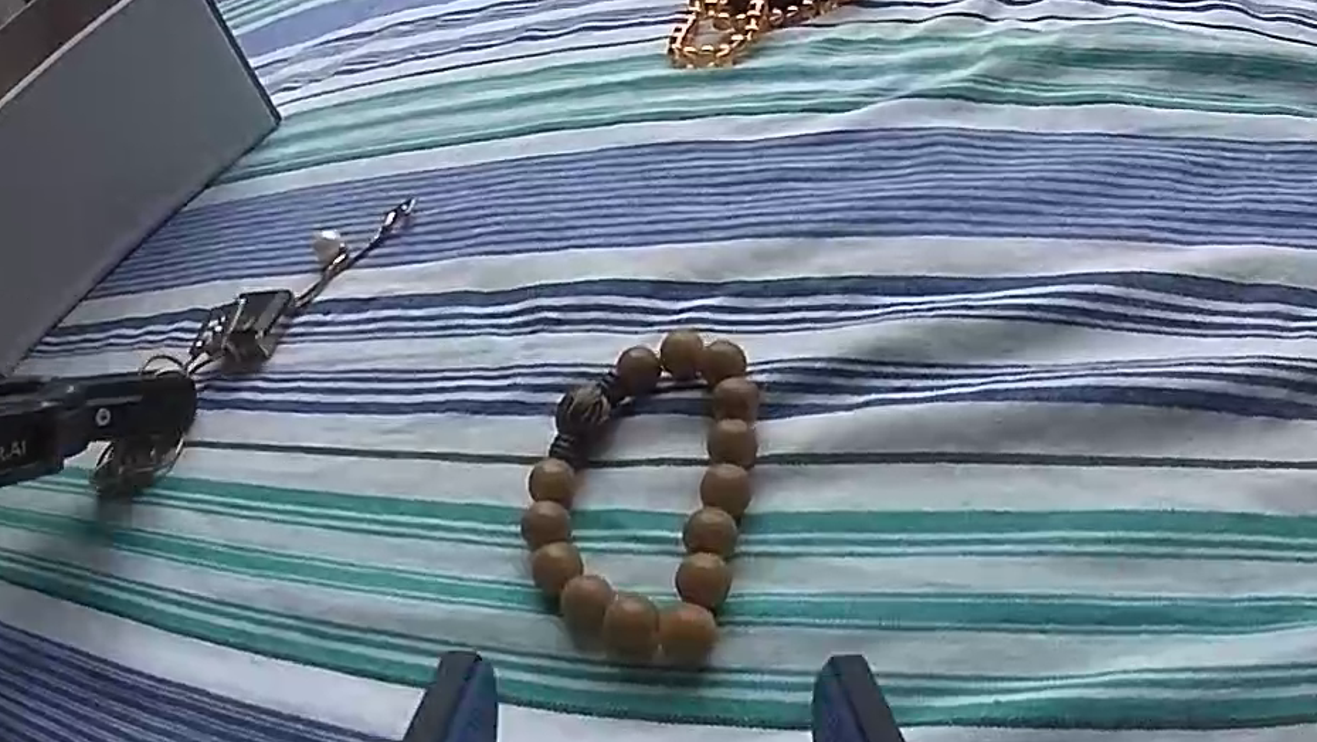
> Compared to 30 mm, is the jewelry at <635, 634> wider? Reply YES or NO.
YES
